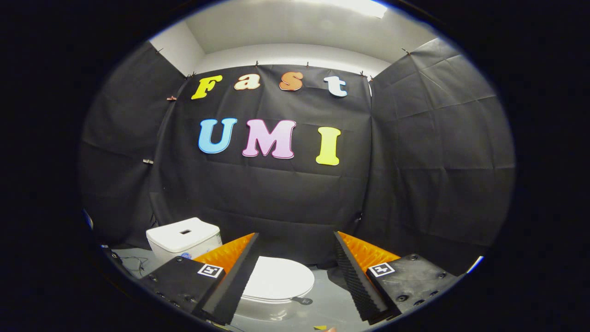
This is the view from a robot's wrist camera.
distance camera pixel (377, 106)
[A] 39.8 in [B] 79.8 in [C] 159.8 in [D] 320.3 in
[A]
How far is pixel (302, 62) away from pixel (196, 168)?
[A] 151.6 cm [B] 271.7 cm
[A]
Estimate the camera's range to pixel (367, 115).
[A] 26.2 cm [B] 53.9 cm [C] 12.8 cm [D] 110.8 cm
[D]
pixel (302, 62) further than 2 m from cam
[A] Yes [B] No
[B]
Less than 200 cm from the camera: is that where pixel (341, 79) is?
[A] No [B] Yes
[B]
